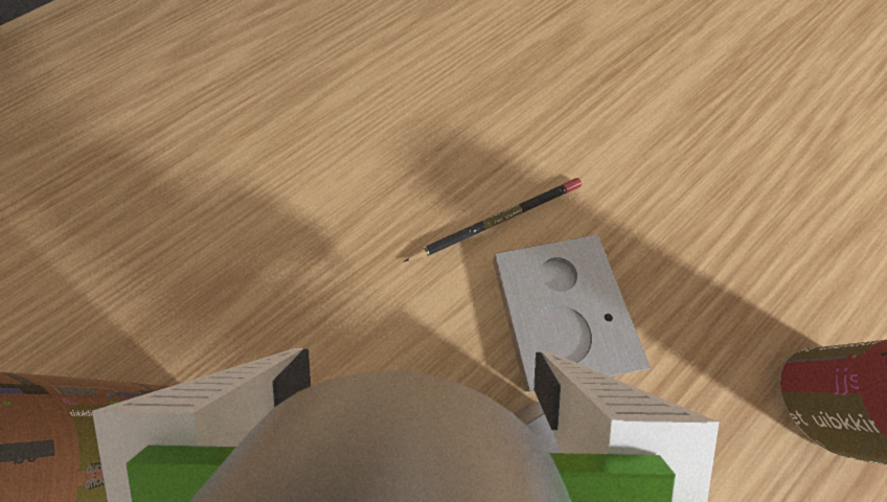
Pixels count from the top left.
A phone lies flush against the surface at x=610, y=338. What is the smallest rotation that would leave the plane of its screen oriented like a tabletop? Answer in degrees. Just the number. 0
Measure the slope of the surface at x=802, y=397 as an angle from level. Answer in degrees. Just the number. 90
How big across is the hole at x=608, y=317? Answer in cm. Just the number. 0.5
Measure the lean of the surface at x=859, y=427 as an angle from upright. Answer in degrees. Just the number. 0
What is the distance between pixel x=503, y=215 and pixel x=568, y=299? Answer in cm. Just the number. 6.8
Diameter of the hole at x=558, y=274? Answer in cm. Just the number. 2.1
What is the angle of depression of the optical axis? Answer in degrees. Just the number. 68
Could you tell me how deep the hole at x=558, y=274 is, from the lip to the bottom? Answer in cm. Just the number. 0.6
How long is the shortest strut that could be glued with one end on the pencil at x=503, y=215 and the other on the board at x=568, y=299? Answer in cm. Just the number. 2.1
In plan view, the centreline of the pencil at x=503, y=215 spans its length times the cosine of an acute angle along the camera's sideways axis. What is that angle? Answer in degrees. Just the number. 25
